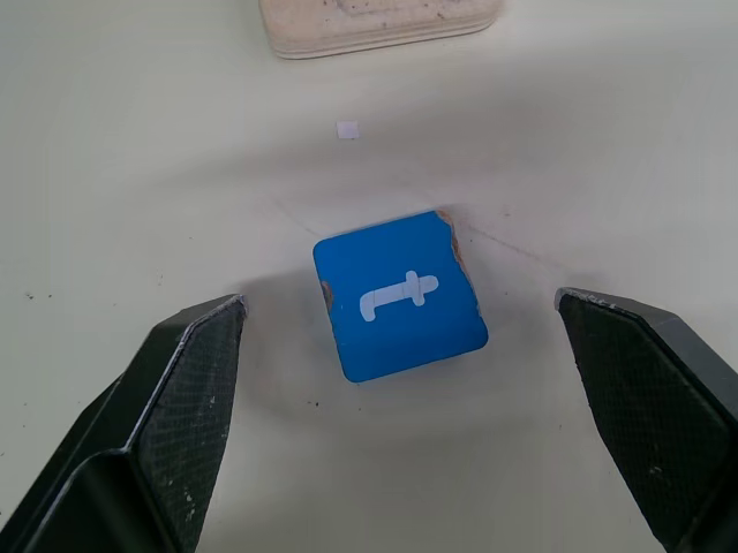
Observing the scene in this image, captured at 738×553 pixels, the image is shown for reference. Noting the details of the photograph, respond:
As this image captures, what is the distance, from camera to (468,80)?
110 millimetres

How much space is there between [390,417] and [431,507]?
0.019 metres

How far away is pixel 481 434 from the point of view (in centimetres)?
9.1

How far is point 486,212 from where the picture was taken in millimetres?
105

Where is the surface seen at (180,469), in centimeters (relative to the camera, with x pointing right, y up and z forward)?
(-2.7, -2.8, 6.6)

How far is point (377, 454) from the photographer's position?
9.2 cm

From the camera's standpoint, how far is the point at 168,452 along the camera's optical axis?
0.063 metres

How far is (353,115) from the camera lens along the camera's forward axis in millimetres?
109

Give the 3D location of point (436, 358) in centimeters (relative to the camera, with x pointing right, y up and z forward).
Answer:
(1.4, -1.7, 9.1)

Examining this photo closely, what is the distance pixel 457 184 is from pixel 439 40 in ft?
0.122

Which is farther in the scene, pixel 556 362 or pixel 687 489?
pixel 556 362

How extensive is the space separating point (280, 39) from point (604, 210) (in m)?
0.087

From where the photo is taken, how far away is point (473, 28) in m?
0.112

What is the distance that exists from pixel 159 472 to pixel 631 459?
0.240ft

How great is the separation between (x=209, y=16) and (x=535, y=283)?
0.102 metres

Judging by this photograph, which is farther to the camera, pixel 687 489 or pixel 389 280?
pixel 389 280

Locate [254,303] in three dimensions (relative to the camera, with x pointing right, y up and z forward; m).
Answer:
(-0.024, -0.006, 0.101)

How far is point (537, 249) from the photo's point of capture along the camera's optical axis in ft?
0.337

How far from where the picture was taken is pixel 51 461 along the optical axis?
0.183ft

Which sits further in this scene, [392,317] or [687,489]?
[392,317]
